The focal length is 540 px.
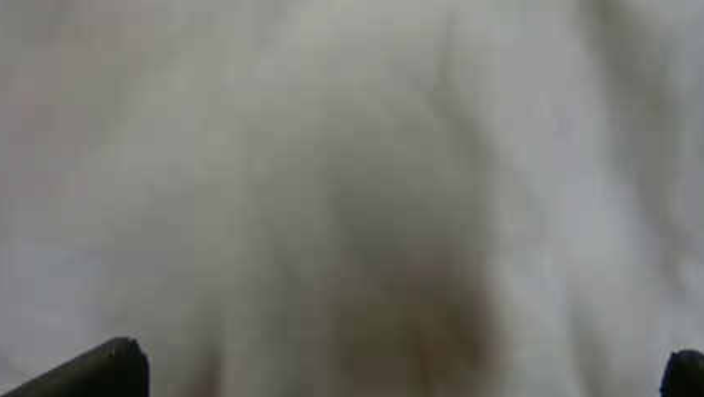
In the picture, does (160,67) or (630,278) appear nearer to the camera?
(630,278)

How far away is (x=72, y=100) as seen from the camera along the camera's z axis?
187 mm

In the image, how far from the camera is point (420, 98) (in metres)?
0.17

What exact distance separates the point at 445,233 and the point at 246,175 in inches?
2.59

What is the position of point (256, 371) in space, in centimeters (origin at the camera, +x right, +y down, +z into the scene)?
(-2.8, 5.1, 16.6)

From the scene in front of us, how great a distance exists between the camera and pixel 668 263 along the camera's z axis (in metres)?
0.16

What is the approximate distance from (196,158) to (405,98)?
0.07 m

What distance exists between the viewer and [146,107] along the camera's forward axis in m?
0.18

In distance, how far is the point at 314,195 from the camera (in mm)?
172

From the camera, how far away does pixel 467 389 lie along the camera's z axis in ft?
0.52

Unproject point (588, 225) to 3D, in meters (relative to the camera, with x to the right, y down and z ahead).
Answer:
(0.074, 0.008, 0.161)

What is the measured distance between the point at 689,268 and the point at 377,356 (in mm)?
99

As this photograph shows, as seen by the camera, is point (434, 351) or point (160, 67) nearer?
point (434, 351)

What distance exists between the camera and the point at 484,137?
0.17 m

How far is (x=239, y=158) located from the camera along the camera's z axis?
0.581 feet

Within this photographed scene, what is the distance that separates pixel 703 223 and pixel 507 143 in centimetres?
6.6

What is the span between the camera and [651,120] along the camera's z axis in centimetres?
16.4

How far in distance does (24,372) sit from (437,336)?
4.92 inches

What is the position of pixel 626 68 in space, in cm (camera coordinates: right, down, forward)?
(9.0, -4.3, 16.7)

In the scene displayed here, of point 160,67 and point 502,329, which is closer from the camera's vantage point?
point 502,329

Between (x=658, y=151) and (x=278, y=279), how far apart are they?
0.13 meters
